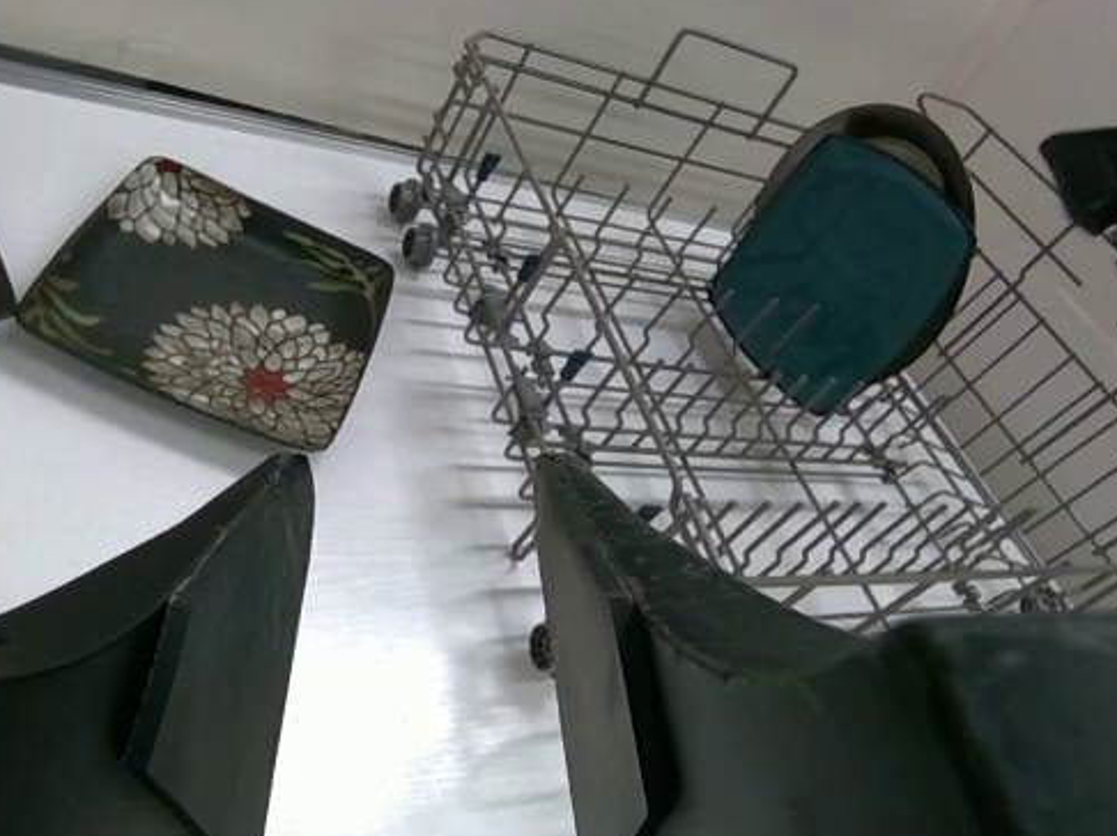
1. If the flowered plate at pixel (x=196, y=292) were pushed directly toward the centre of the photo, which way would it move in the image, left or right?
right
2. Moving sideways at a steady speed, the rack at pixel (x=1053, y=469) would exit the picture slowest by heading which way, right or left?
left
